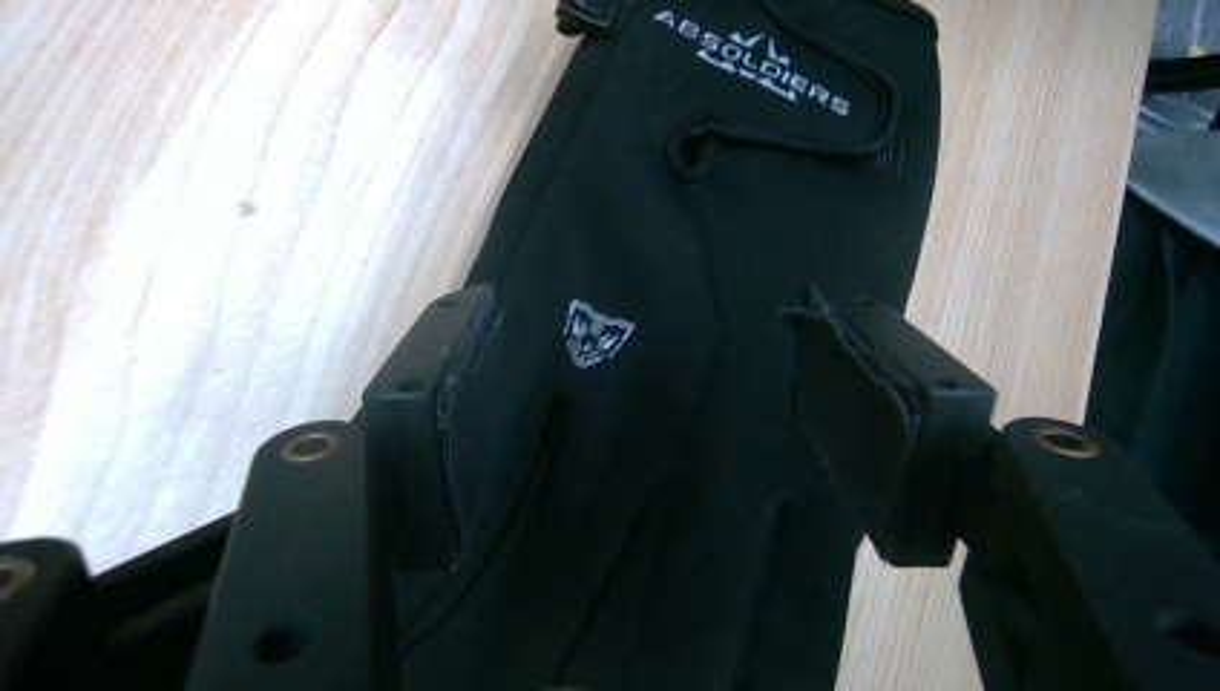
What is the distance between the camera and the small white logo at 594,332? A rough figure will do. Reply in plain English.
The distance between the lens and the small white logo at 594,332 is 13 cm.
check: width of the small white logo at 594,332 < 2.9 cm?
Yes.
